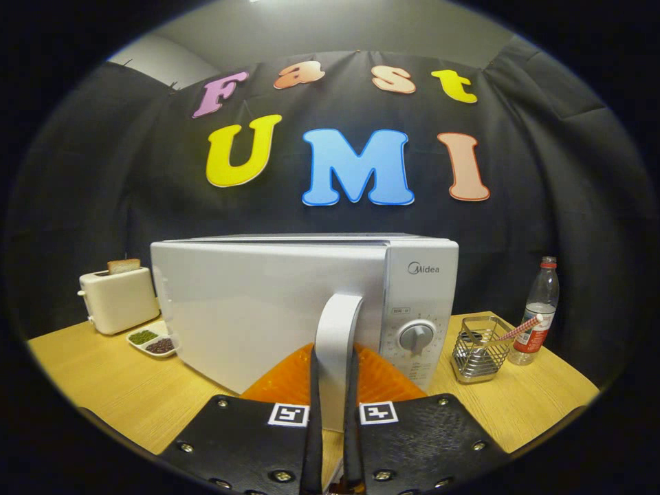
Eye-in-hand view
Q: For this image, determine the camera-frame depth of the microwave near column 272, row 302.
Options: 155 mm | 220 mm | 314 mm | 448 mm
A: 155 mm
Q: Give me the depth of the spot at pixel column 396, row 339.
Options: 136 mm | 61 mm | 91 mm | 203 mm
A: 203 mm
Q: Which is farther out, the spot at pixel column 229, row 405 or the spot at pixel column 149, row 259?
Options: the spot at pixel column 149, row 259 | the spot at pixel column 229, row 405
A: the spot at pixel column 149, row 259
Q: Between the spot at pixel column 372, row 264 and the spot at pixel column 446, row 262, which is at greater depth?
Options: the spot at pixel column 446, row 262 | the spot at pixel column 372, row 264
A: the spot at pixel column 446, row 262
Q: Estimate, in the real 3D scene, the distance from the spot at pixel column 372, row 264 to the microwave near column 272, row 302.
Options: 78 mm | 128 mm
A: 78 mm
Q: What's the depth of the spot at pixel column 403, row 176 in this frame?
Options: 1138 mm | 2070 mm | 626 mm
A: 626 mm
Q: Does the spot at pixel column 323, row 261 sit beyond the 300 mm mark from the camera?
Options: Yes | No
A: No
